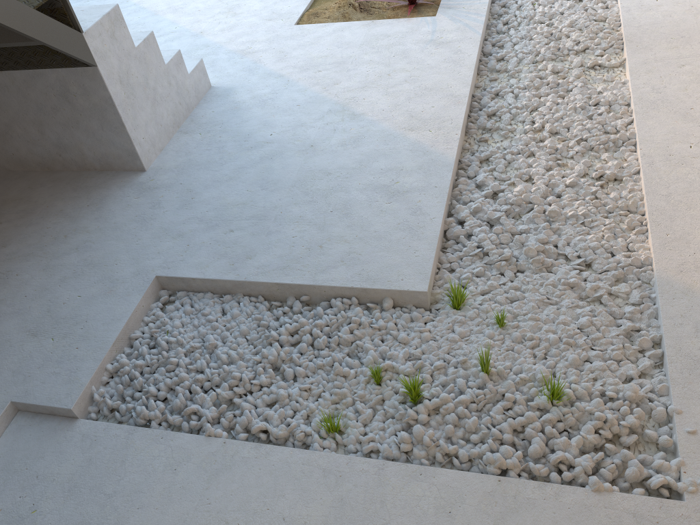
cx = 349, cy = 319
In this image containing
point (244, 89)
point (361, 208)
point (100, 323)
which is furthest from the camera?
point (244, 89)

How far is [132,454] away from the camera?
2.09m

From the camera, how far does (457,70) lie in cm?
349

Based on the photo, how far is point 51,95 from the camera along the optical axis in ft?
9.92

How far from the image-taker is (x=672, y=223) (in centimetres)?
245

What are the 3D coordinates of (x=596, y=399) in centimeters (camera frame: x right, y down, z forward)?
(79, 26, 193)

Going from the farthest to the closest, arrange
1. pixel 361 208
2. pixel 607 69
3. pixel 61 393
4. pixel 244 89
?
pixel 244 89 > pixel 607 69 > pixel 361 208 > pixel 61 393

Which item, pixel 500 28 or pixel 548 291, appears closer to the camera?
pixel 548 291

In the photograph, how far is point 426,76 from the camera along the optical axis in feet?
11.5

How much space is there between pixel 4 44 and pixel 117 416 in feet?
5.51

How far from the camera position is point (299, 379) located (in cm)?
223

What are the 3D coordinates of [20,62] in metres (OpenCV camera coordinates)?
(-1.59, -1.24, 2.91)

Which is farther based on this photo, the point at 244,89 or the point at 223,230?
the point at 244,89

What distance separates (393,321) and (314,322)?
1.01 feet

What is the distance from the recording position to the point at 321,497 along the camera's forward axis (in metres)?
1.87

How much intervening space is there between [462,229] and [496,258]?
0.23 m

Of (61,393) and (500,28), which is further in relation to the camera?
(500,28)

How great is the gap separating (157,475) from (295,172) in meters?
1.65

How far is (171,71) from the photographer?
3417 mm

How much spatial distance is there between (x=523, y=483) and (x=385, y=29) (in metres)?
3.31

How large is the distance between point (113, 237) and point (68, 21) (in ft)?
3.16

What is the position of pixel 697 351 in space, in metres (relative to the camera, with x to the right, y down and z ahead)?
(1.16, 0.11, 2.02)

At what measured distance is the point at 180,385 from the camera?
2.25 metres
